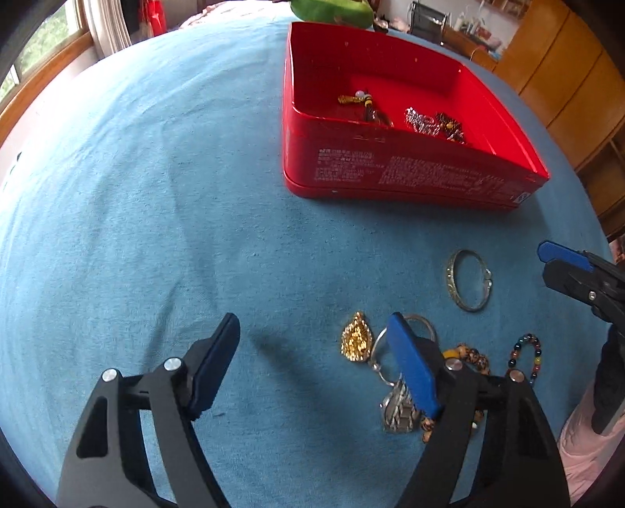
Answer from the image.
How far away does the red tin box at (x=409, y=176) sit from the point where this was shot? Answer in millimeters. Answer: 146 mm
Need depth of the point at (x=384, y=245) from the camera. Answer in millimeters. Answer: 159 mm
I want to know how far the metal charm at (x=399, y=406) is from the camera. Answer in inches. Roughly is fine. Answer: 5 in
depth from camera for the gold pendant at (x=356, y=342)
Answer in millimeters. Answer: 133 mm
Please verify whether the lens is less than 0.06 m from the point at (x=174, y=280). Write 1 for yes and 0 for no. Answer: 0
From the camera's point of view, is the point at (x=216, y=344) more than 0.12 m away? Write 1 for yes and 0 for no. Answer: 0
